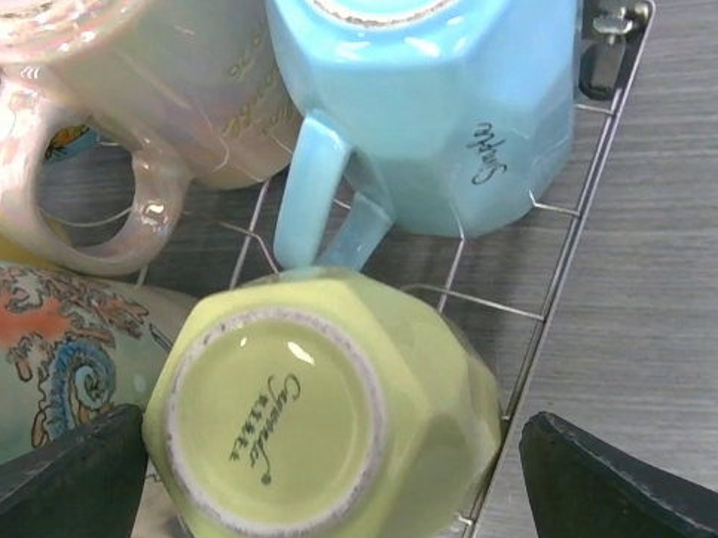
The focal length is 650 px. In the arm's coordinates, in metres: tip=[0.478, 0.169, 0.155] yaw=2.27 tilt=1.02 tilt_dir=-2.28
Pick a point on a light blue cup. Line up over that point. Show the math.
Light blue cup: at (428, 66)
Going straight down, the gripper lands at: (331, 426)
Error right in the picture ~ 0.026 m
Error up in the picture ~ 0.071 m
Picture right, in the arm's axes = (cos(yaw), sin(yaw)) = (cos(2.27), sin(2.27)) = (-0.644, 0.765)
Picture up, in the arm's axes = (-sin(yaw), cos(yaw)) = (-0.765, -0.644)
Move = error right * picture right + error up * picture up = 0.026 * (-0.644, 0.765) + 0.071 * (-0.765, -0.644) = (-0.071, -0.026) m
Goal = tip + move = (0.478, 0.169) + (-0.071, -0.026) = (0.407, 0.143) m
Length of the move = sqrt((-0.071)**2 + (-0.026)**2) = 0.076 m
Lined up before moving (within 0.02 m)? 0.076 >= 0.02, so no
